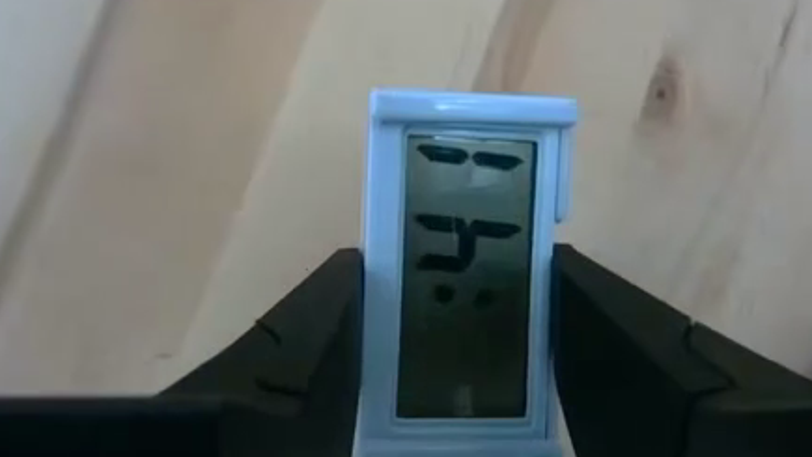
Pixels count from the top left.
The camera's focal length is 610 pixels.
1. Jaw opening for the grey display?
Looks like 2.0 centimeters.
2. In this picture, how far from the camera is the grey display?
9.4 centimeters or so.
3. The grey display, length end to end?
About 4.3 centimeters, I think.
